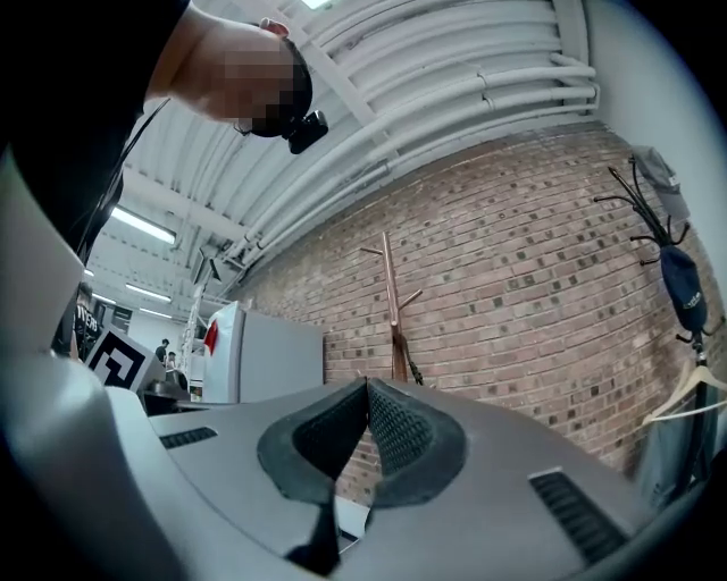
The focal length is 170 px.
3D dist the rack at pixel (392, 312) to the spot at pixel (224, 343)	688 mm.
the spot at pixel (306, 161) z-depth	1319 mm.
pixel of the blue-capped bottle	Can't see any blue-capped bottle.
